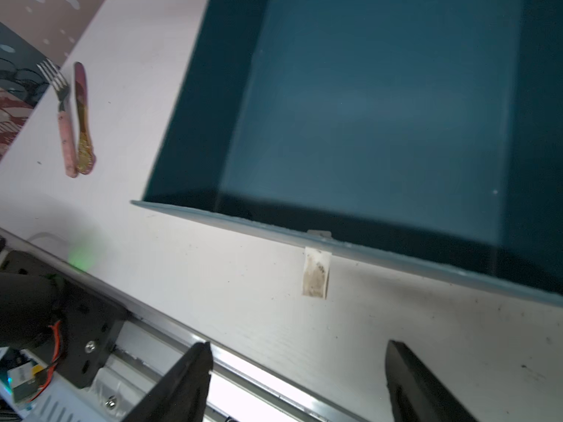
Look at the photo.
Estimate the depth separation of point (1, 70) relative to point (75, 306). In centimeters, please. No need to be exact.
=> ~18 centimetres
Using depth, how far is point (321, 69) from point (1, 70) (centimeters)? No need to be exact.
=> ~56 centimetres
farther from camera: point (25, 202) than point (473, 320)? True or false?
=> true
